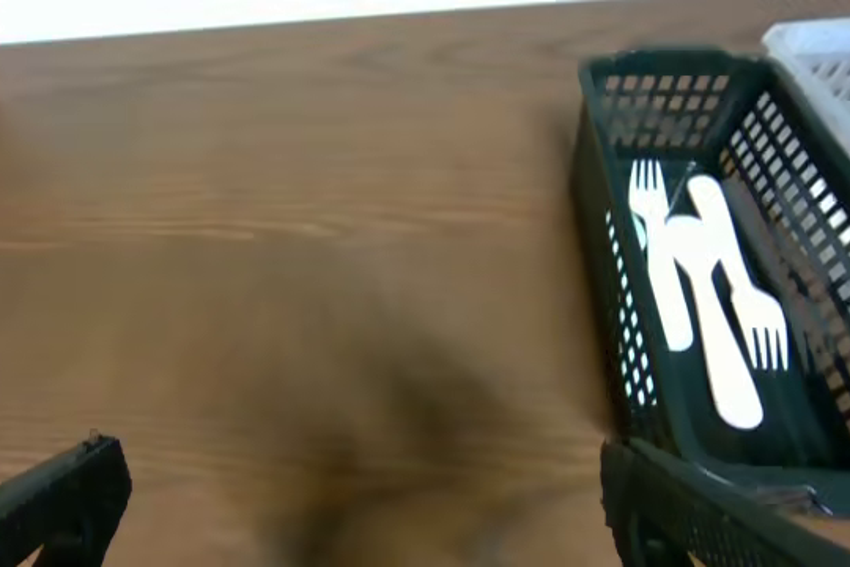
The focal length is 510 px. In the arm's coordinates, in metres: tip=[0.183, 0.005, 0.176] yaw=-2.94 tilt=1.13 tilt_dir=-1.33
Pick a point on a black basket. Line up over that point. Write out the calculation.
Black basket: at (698, 109)
Where the gripper would land: below the image
Error right in the image ≈ 0.238 m
Error up in the image ≈ 0.296 m
Image right, in the arm's axes = (cos(yaw), sin(yaw)) = (cos(-2.94), sin(-2.94)) = (-0.980, -0.200)
Image up, in the arm's axes = (-sin(yaw), cos(yaw)) = (0.200, -0.980)
Move = error right * image right + error up * image up = 0.238 * (-0.980, -0.200) + 0.296 * (0.200, -0.980) = (-0.174, -0.338) m
Goal = tip + move = (0.183, 0.005) + (-0.174, -0.338) = (0.009, -0.333) m
Length of the move = sqrt((-0.174)^2 + (-0.338)^2) = 0.380 m
Lined up before moving (within 0.02 m)? 0.380 >= 0.02, so no
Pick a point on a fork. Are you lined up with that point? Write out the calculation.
Fork: at (646, 191)
Where the gripper would land: below the image
Error right in the image ≈ 0.201 m
Error up in the image ≈ 0.256 m
Image right, in the arm's axes = (cos(yaw), sin(yaw)) = (cos(-2.94), sin(-2.94)) = (-0.980, -0.200)
Image up, in the arm's axes = (-sin(yaw), cos(yaw)) = (0.200, -0.980)
Move = error right * image right + error up * image up = 0.201 * (-0.980, -0.200) + 0.256 * (0.200, -0.980) = (-0.146, -0.291) m
Goal = tip + move = (0.183, 0.005) + (-0.146, -0.291) = (0.037, -0.286) m
Length of the move = sqrt((-0.146)^2 + (-0.291)^2) = 0.326 m
Lined up (within 0.02 m)? 0.326 >= 0.02, so no
